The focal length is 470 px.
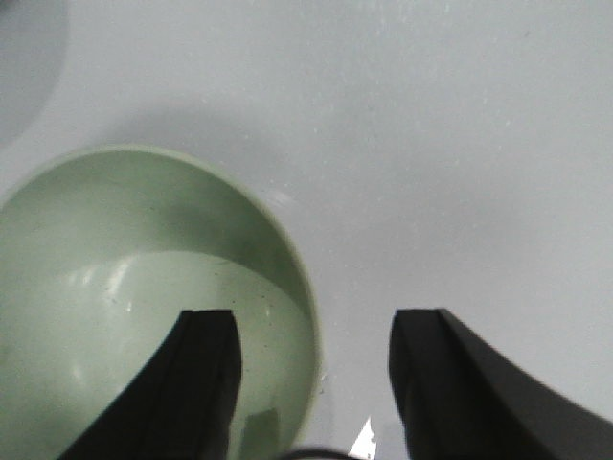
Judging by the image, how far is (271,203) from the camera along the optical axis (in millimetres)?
212

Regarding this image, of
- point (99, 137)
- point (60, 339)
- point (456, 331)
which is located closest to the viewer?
point (456, 331)

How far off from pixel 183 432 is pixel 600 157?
19.2 cm

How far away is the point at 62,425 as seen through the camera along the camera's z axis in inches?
7.35

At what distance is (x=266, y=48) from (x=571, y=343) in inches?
7.10

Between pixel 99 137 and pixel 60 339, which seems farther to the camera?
pixel 99 137

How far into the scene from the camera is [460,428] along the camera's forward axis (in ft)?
0.251

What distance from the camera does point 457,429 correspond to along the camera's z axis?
7.7 cm

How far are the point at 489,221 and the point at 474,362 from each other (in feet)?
0.411

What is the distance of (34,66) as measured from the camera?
231 mm

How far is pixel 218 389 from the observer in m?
0.089

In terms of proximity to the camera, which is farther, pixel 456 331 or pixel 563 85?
pixel 563 85

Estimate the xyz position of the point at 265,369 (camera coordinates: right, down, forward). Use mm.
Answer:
(-15, 61, 191)

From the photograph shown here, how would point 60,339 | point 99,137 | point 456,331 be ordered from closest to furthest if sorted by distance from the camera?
1. point 456,331
2. point 60,339
3. point 99,137

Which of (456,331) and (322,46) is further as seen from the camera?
(322,46)

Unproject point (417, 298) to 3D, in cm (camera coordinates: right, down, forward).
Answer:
(4.9, 3.4, 20.3)

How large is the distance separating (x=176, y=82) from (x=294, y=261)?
117mm

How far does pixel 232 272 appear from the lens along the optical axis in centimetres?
20.0

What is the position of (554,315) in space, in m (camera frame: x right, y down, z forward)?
(0.103, 0.040, 0.195)

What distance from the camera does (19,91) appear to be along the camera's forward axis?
233mm

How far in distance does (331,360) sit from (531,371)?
0.269ft

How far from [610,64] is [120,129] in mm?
214

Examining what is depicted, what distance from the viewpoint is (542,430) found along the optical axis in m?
0.069
